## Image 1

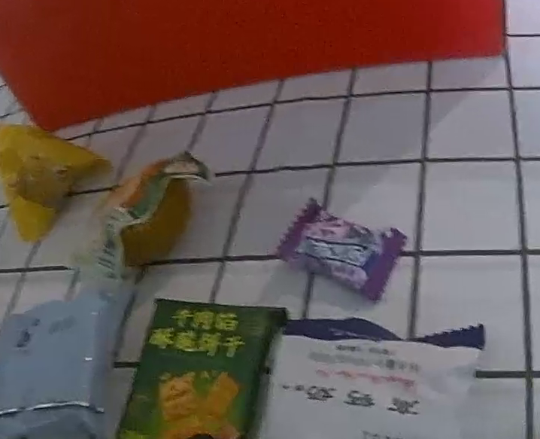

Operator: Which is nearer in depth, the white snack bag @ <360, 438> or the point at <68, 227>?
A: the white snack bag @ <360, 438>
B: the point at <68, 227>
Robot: A
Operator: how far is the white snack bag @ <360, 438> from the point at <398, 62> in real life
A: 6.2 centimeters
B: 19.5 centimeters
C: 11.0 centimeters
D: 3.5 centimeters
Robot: B
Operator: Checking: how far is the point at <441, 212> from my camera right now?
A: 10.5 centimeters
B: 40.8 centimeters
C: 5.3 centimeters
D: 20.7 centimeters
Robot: D
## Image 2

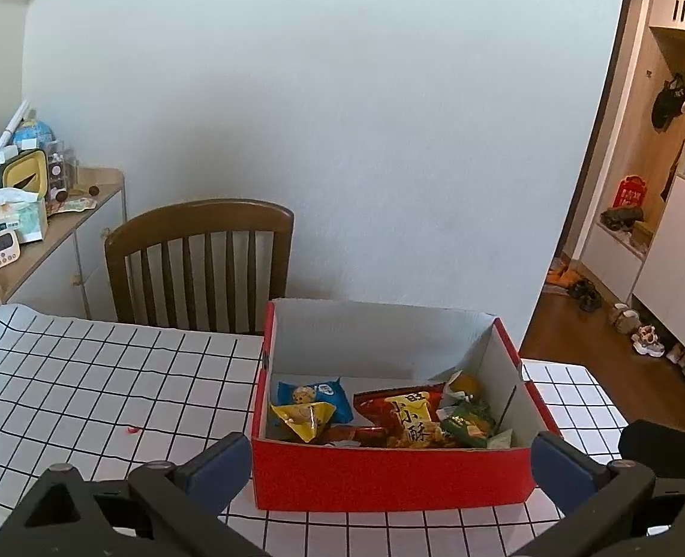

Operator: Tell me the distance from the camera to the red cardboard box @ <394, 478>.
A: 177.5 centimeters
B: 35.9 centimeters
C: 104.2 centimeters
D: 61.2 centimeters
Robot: B
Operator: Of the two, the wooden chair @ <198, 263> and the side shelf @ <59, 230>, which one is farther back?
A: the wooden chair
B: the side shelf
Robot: A
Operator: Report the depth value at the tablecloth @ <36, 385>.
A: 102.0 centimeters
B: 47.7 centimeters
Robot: B
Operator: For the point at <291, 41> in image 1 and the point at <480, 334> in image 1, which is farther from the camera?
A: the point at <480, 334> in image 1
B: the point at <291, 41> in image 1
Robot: B
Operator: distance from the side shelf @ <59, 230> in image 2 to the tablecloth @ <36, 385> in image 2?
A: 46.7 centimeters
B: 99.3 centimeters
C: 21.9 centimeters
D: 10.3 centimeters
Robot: A
